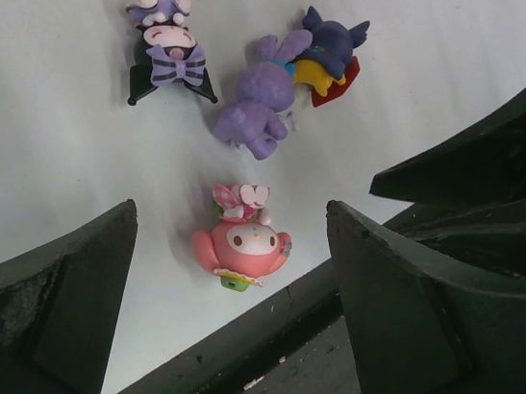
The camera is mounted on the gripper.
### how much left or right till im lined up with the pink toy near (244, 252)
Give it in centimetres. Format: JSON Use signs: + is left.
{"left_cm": -0.8}

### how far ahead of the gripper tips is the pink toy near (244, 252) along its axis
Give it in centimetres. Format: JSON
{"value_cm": 1.0}

